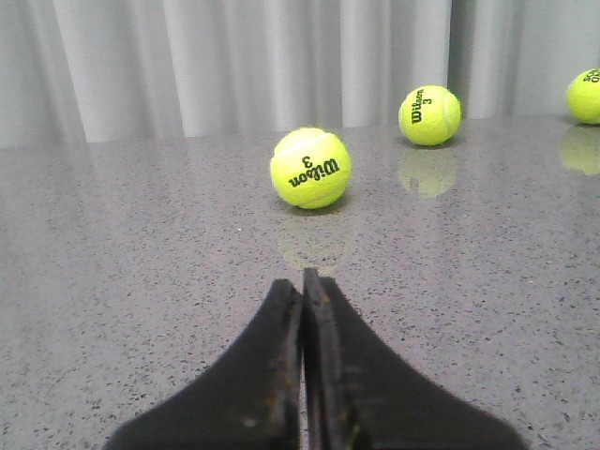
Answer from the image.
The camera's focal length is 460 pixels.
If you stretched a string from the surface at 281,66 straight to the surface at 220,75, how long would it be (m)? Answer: approx. 0.092 metres
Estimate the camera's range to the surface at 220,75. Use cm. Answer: approx. 65.0 centimetres
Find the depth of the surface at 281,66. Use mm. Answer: approx. 621 millimetres
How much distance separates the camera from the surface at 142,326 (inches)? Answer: approx. 10.5 inches
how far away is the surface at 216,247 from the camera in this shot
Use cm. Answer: approx. 34.9 centimetres
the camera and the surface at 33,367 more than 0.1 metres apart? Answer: yes
